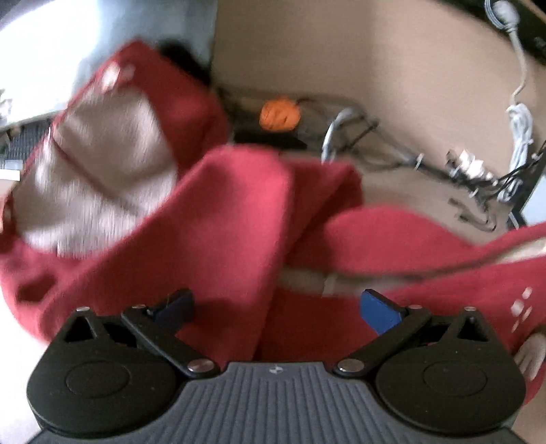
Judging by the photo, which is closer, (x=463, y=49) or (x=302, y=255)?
(x=302, y=255)

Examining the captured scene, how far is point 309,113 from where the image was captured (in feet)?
1.183

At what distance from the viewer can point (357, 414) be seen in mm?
38

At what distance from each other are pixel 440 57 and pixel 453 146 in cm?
15.1

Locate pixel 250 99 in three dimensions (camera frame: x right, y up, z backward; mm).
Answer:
(-44, 195, -379)

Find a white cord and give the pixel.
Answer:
(519, 116)

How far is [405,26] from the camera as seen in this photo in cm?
25.3

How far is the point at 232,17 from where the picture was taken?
0.293 metres

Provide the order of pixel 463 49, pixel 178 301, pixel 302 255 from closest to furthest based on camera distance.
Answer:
pixel 178 301
pixel 302 255
pixel 463 49

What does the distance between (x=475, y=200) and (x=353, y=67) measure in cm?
27.3

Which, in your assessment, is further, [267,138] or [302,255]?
[267,138]

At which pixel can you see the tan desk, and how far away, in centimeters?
(341,65), 32.1 centimeters

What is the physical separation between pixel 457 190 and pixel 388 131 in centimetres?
14.3

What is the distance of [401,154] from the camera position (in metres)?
0.362

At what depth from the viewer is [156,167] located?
279 millimetres

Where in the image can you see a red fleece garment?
[218, 219]

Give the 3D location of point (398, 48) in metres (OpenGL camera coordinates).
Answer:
(0.172, 0.250, -0.280)

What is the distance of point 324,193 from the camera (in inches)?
8.61

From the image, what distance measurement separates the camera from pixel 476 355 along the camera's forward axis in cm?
4.6

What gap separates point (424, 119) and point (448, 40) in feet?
0.471
